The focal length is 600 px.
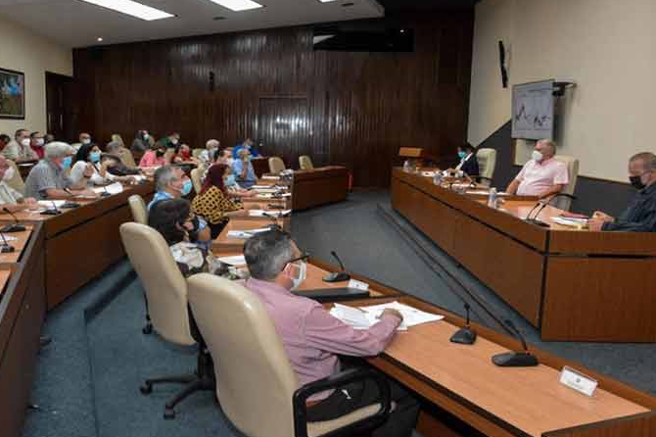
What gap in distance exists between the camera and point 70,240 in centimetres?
446

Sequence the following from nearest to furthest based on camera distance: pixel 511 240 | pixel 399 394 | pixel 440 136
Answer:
pixel 399 394 → pixel 511 240 → pixel 440 136

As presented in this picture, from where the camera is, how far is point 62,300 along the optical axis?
4.34 meters

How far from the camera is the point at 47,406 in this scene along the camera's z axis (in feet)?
9.42

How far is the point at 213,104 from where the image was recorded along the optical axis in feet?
47.0

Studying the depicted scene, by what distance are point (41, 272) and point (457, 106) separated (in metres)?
11.3

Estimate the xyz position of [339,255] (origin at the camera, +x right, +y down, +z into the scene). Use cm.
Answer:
(13, 41, 674)

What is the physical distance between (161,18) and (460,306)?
934 centimetres

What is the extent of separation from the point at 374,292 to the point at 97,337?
222 centimetres

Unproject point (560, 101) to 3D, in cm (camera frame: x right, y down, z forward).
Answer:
(337, -169, 869)

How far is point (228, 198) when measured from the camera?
5550 mm

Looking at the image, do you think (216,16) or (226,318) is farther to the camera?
(216,16)

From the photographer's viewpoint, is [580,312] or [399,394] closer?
[399,394]

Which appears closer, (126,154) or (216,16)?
(126,154)

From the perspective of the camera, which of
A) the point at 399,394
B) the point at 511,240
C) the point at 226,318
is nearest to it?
the point at 226,318

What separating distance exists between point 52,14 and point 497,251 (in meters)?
9.33

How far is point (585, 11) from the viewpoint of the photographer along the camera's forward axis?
796 centimetres

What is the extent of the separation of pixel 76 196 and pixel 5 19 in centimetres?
732

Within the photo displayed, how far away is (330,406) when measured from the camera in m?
2.02

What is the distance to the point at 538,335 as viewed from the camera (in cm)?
394

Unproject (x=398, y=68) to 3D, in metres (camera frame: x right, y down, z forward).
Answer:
(1.58, -3.40, 13.58)

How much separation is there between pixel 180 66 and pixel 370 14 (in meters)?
4.72

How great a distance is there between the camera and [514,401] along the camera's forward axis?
1703 mm
